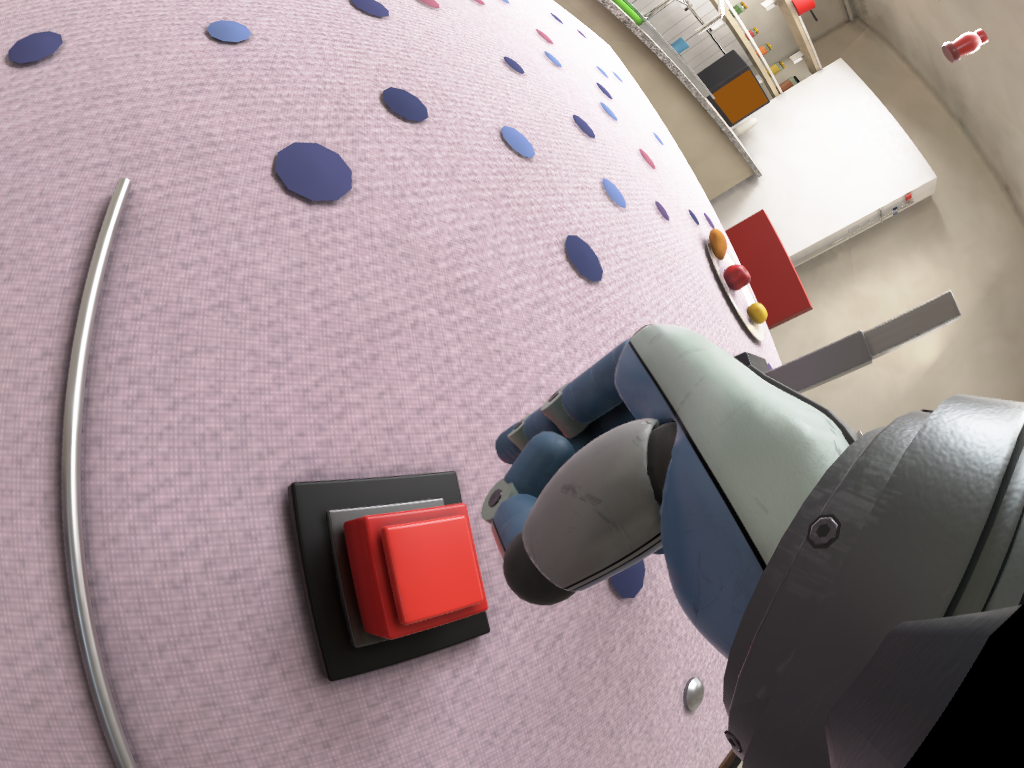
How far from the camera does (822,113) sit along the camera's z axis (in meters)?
2.28

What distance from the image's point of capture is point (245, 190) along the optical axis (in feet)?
0.77

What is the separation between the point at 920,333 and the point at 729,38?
12.633ft

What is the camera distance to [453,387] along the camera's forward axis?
0.962 ft

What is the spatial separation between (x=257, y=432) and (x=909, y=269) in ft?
11.94

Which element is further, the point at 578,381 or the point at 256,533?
the point at 256,533

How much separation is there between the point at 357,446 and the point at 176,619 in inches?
5.29

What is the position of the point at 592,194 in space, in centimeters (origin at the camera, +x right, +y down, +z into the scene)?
(11.3, -26.6, 57.7)

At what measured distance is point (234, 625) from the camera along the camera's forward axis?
0.505 ft

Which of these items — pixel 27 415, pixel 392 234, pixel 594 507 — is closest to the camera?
pixel 594 507

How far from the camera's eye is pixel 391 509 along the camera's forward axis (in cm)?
21.8

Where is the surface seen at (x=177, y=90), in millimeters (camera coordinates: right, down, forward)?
(-248, -218, 210)

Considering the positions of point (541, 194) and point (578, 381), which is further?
point (541, 194)

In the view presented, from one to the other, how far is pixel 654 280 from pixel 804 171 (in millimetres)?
2994

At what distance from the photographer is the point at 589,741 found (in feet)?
0.81

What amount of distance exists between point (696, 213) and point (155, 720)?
4.027 feet

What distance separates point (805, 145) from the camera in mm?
2421

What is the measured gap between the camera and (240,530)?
0.17m

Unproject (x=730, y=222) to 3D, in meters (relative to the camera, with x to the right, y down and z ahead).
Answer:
(1.655, -1.223, 2.928)

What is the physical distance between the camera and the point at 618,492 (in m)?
0.07

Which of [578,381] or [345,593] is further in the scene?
[345,593]

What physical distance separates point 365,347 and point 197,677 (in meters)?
0.20

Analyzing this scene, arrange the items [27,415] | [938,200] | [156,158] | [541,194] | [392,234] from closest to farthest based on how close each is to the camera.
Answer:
[27,415] < [156,158] < [392,234] < [541,194] < [938,200]
